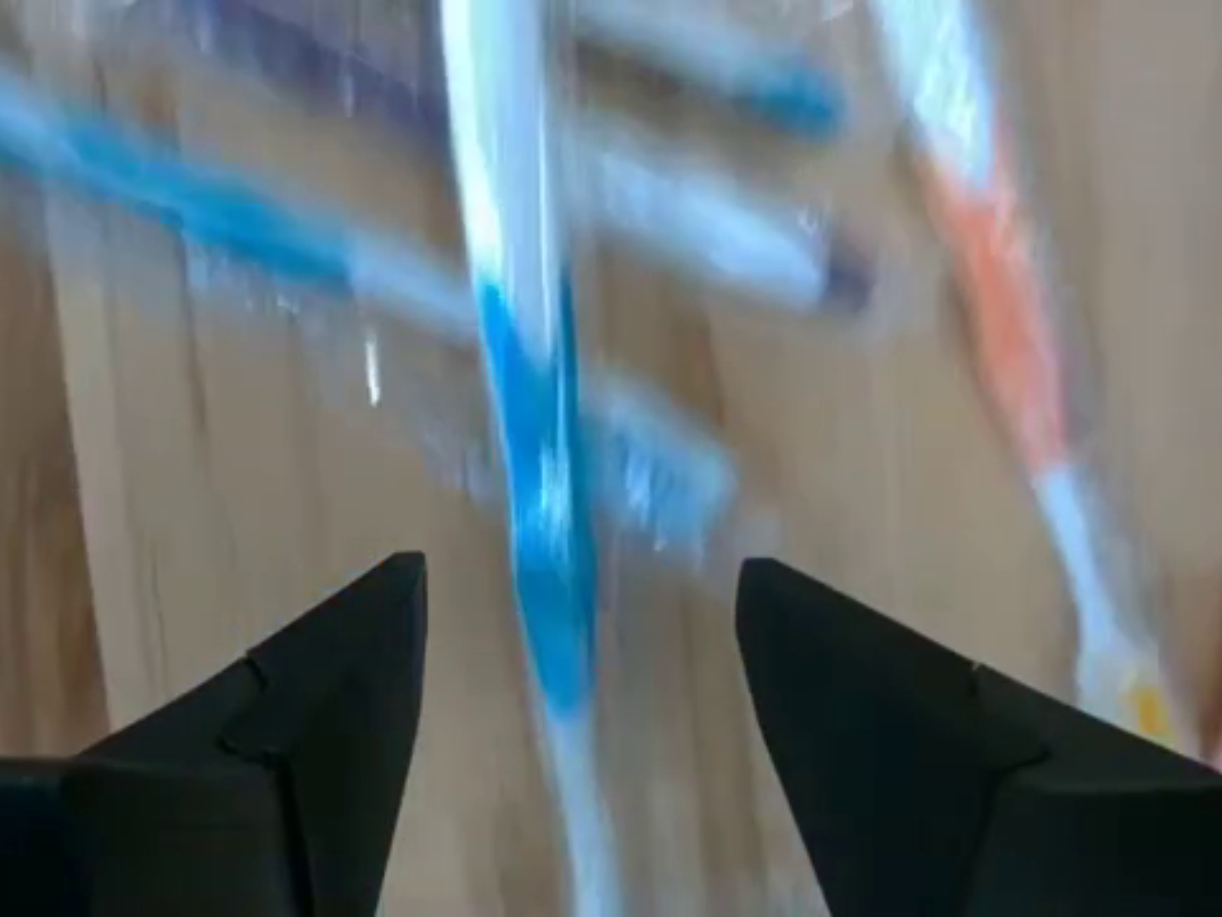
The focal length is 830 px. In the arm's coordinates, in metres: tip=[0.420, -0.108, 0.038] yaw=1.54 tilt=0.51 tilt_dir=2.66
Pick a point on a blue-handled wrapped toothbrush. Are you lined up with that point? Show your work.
Blue-handled wrapped toothbrush: pixel (525, 485)
Where the gripper would land: (556, 603)
Gap right in the picture ≈ -0.007 m
Gap up in the picture ≈ 0.017 m
Picture right, in the arm's axes = (cos(yaw), sin(yaw)) = (cos(1.54), sin(1.54)) = (0.031, 1.000)
Picture up, in the arm's axes = (-sin(yaw), cos(yaw)) = (-1.000, 0.031)
Move = gap right · picture right + gap up · picture up = -0.007 · (0.031, 1.000) + 0.017 · (-1.000, 0.031) = (-0.017, -0.006) m
New position = tip + move = (0.420, -0.108) + (-0.017, -0.006) = (0.403, -0.114) m
Length of the move = √((-0.017)² + (-0.006)²) = 0.018 m
Lined up (within 0.02 m)? 0.018 < 0.02, so yes
